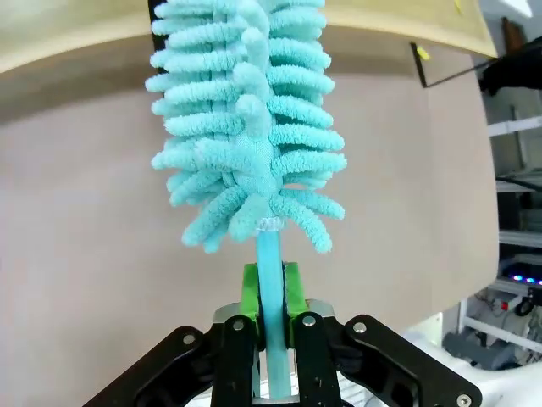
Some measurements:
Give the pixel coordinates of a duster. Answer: x=250, y=127
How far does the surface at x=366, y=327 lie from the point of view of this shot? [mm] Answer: ~100mm
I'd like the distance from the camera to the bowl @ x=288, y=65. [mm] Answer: This image doesn't seem to have a bowl in it.
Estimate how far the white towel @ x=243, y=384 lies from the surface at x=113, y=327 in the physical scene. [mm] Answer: I can't spot any white towel.
